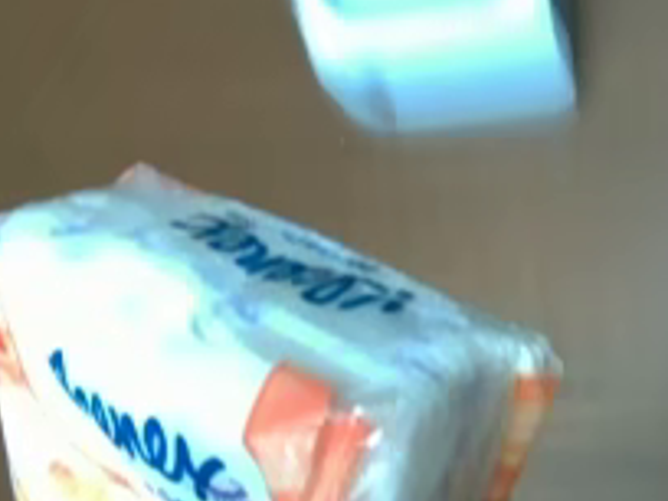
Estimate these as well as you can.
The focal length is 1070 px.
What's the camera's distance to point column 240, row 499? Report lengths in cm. Approx. 8.9 centimetres
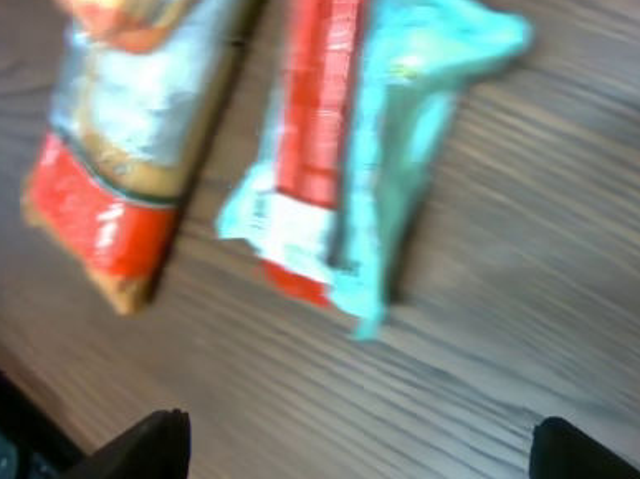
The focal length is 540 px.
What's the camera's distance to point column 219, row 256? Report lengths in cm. Approx. 25.2 centimetres
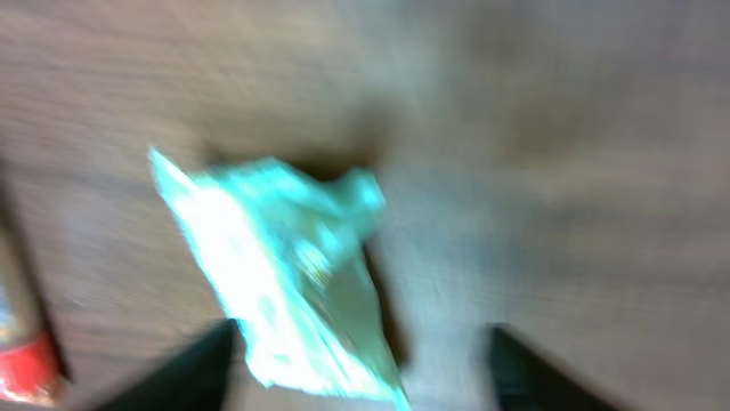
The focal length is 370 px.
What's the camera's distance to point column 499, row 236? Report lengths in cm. Approx. 13.6 centimetres
